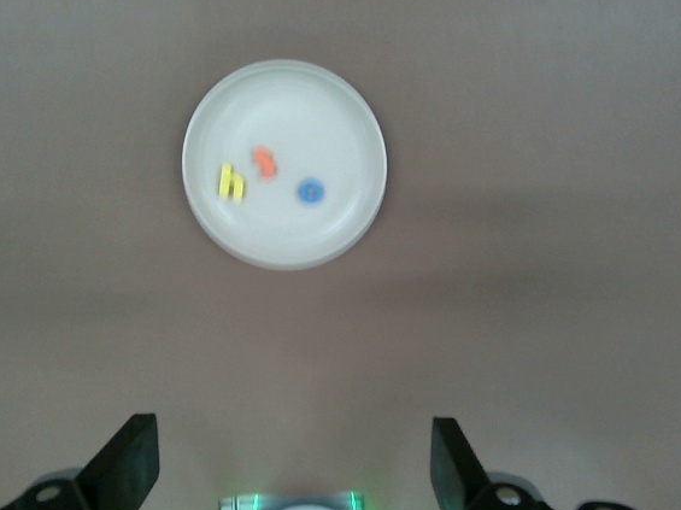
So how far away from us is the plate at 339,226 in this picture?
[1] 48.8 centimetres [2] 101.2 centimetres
[1]
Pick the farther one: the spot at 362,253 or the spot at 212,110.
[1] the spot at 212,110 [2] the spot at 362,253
[2]
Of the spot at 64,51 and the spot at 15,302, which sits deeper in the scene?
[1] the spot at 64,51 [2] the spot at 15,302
[2]
